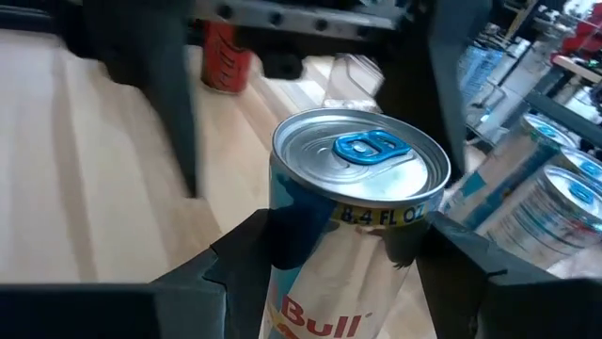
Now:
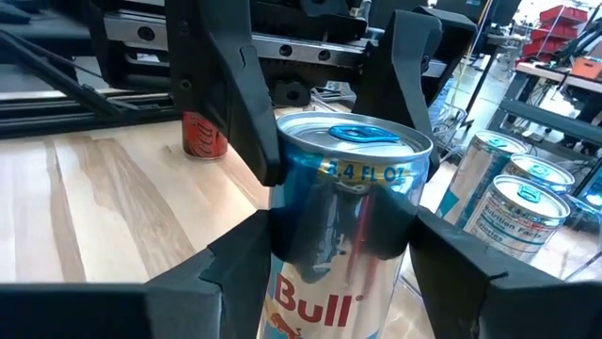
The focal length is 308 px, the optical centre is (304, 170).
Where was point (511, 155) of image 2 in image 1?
[560, 147]
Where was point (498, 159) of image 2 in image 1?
[542, 149]
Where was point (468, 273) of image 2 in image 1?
on the gripper
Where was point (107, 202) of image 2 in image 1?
[114, 121]
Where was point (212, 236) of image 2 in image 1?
[221, 176]
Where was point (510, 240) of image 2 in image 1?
[547, 237]
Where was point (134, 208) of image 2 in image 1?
[141, 132]
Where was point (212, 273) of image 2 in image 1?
on the gripper
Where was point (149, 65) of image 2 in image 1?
out of view
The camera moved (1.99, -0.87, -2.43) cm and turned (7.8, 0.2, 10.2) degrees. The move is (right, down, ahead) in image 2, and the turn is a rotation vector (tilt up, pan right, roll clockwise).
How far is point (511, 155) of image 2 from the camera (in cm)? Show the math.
Same point in image 1: (560, 147)
Lens distortion: small
Corrected for the turn = (560, 147) rotated by (-7.8, -0.2, -10.2) degrees = (551, 144)
Disparity in x = 551 - 511 = 40 px
Pixels from centre = 551 - 304 = 247 px
Depth = (focal length * move right - pixels from centre * move ahead) / disparity = (308 * 1.99 - 247 * (-2.43)) / 40 = (612.92 - (-600.21)) / 40 = 1213.13 / 40 = 30.3 cm
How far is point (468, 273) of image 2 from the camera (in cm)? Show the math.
Same point in image 1: it moves with the camera, so can't triangulate
Estimated depth ≈ 6.7 cm
